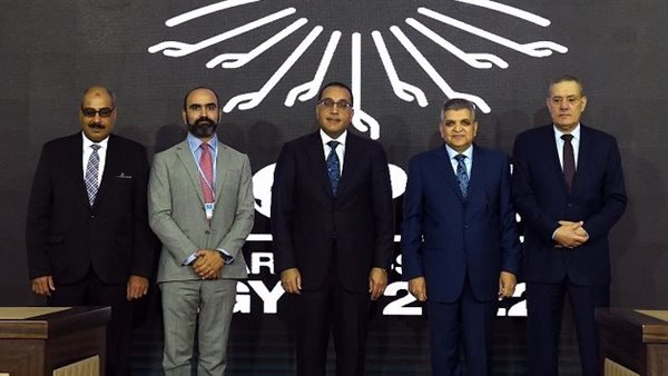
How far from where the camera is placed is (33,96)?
5.34m

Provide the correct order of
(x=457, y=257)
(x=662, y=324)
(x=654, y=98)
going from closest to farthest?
(x=662, y=324) → (x=457, y=257) → (x=654, y=98)

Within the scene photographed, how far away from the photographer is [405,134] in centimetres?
519

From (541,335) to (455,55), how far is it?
65.9 inches

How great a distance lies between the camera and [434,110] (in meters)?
5.18

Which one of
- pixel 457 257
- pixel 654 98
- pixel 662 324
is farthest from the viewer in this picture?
pixel 654 98

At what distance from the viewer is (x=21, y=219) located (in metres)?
5.32

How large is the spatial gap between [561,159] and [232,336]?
2.05m

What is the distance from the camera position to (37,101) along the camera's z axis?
534 centimetres

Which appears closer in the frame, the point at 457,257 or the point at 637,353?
the point at 637,353

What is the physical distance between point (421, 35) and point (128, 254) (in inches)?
78.9

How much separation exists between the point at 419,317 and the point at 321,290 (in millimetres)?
951

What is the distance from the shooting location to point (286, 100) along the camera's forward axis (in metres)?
5.24

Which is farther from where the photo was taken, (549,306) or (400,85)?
(400,85)

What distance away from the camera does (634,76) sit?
5102 millimetres

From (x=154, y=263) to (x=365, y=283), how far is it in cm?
135

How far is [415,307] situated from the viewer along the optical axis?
5.11 metres

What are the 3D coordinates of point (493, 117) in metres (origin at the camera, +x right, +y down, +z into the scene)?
(0.88, -0.39, 5.15)

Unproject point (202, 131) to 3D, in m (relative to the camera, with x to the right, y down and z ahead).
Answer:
(-0.64, -0.27, 4.53)

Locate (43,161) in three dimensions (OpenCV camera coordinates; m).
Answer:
(-1.42, -0.13, 4.58)

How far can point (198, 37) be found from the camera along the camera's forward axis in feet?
17.3

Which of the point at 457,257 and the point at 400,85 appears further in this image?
the point at 400,85

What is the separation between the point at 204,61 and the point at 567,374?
8.69ft
